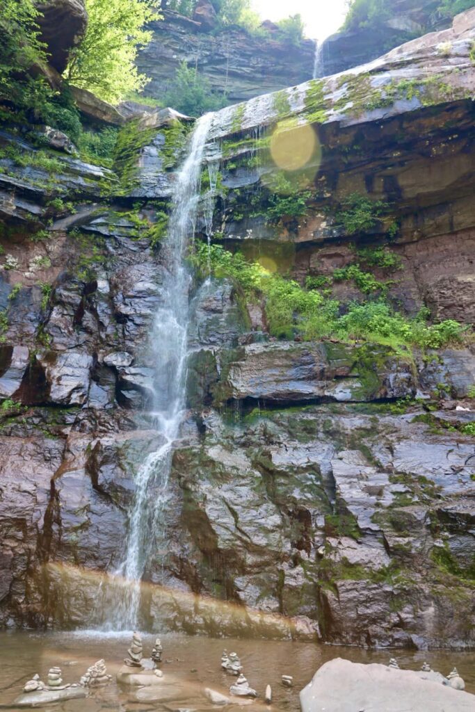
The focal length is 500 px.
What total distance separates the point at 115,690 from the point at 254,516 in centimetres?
405

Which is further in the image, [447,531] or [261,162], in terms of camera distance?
[261,162]

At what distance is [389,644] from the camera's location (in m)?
6.79

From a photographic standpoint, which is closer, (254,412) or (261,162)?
(254,412)

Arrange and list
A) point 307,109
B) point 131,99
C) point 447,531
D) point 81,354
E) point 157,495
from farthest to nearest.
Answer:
point 131,99, point 307,109, point 81,354, point 157,495, point 447,531

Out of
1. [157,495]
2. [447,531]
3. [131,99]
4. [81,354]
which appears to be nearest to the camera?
[447,531]

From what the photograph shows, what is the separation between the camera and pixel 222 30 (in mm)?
30641

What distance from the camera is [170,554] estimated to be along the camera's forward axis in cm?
870

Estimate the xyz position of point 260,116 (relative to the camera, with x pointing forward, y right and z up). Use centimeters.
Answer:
(1519, 69, 722)

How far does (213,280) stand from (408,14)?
2341 centimetres

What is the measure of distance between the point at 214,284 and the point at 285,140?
4910mm

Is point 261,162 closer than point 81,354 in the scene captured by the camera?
No

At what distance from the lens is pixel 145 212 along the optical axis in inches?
609

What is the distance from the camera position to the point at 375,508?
318 inches

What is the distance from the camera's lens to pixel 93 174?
15523mm

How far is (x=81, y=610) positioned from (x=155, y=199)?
11640mm

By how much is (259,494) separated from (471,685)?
441 cm

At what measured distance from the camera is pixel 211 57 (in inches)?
1176

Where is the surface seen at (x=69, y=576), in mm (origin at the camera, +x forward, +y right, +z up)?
(8445, -2809, -3701)

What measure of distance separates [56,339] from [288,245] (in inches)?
295

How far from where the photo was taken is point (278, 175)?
15.1 meters

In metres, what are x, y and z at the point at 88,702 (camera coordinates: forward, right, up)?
(4.48, -1.32, -3.09)

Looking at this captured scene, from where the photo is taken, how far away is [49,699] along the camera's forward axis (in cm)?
447
